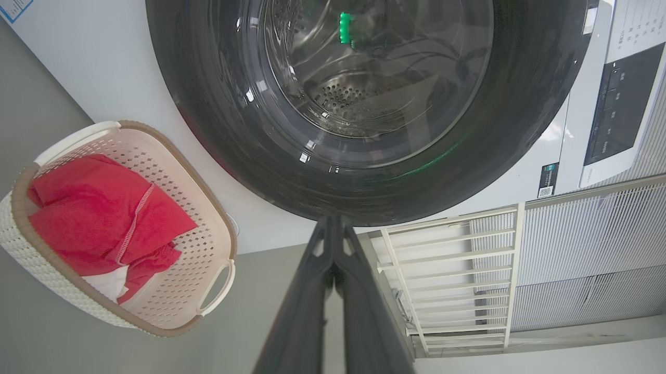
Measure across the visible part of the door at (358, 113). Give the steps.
Actual size ≈ 47.6 cm
Endpoints: (181, 113), (556, 113)
Apparent size = 556 - 181 = 375 px
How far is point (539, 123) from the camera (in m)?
0.298
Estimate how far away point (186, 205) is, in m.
0.469
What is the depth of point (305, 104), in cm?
40.1
